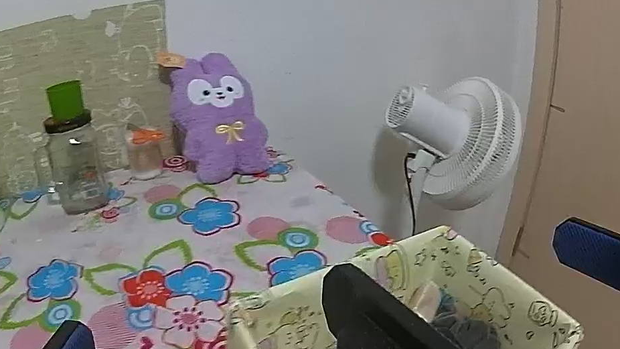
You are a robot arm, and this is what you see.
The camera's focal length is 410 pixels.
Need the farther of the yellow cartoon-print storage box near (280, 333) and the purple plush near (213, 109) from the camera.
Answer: The purple plush.
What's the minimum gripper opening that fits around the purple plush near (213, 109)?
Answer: About 117 mm.
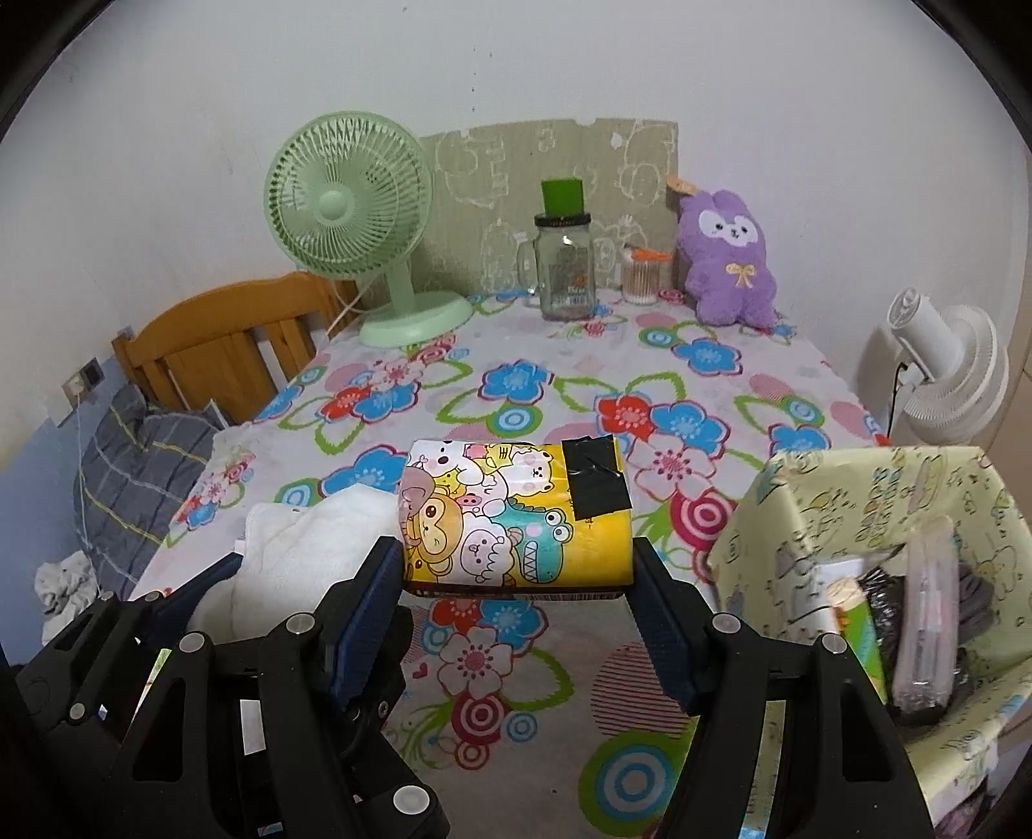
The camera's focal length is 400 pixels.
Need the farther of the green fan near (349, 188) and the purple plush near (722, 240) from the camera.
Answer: The purple plush.
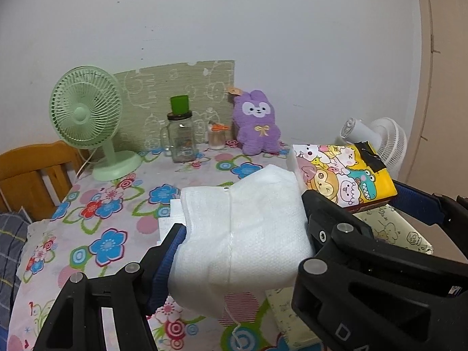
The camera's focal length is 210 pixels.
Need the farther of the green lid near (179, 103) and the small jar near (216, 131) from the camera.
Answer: The small jar.
